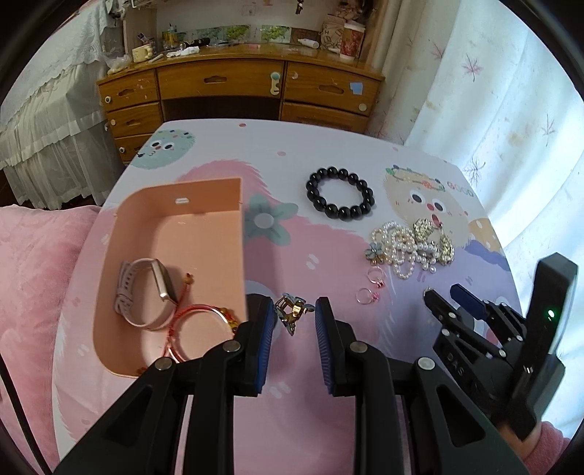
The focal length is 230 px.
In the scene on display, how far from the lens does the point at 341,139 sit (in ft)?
1.193

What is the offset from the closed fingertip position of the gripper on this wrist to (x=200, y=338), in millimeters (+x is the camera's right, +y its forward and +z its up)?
(-76, 38, -42)

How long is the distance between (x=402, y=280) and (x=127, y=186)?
0.380m

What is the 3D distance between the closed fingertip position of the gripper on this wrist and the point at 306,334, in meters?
0.070

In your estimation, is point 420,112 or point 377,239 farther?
point 420,112

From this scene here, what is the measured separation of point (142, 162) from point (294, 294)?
307 mm

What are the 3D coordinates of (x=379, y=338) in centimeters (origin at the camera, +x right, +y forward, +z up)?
(8.3, 18.9, -8.5)

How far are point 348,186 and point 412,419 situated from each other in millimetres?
284

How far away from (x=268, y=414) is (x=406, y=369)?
0.433 ft

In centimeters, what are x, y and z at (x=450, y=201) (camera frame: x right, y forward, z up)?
(28.5, 32.2, 8.2)

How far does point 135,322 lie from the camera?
0.157m

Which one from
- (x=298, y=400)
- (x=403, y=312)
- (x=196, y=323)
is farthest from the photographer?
(x=403, y=312)

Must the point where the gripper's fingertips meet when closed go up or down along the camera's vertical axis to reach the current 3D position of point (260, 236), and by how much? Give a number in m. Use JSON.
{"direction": "up", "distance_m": 0.047}

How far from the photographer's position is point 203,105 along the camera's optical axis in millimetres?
711

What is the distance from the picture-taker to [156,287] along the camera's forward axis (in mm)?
186

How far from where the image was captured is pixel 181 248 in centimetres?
21.2

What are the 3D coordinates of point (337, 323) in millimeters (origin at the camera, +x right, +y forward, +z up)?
(21, 96, -34)

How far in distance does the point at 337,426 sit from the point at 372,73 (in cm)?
90.7

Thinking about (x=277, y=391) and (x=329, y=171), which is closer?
(x=277, y=391)

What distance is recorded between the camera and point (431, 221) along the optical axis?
0.284m

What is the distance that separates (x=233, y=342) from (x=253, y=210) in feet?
0.623

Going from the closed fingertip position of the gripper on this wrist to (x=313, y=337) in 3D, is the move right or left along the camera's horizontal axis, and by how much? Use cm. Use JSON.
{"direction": "right", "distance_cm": 2.0}

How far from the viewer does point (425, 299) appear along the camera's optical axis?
0.196 m

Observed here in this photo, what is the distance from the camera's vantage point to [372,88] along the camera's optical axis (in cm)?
61.8

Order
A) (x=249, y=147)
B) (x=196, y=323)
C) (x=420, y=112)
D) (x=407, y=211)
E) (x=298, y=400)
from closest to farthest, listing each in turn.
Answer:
(x=298, y=400)
(x=196, y=323)
(x=407, y=211)
(x=249, y=147)
(x=420, y=112)

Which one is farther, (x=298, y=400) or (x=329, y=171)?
(x=329, y=171)

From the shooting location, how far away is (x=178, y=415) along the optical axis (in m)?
0.053
